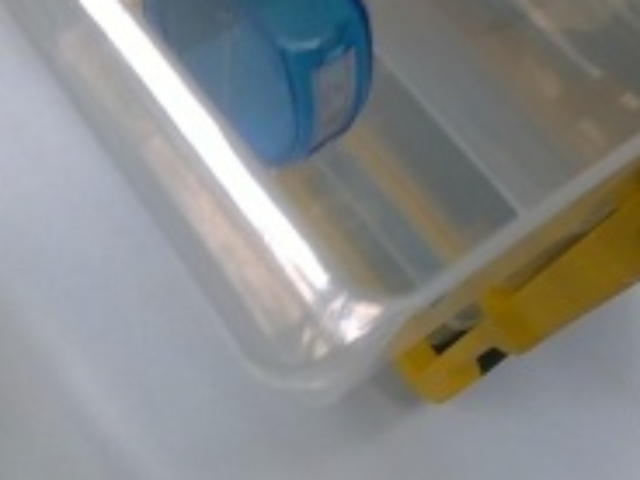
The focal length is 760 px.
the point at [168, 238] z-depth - 39 centimeters
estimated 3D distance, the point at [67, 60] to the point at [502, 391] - 30 centimeters
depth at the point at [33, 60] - 42 centimeters
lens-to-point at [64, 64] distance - 42 centimeters
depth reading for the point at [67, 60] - 42 centimeters
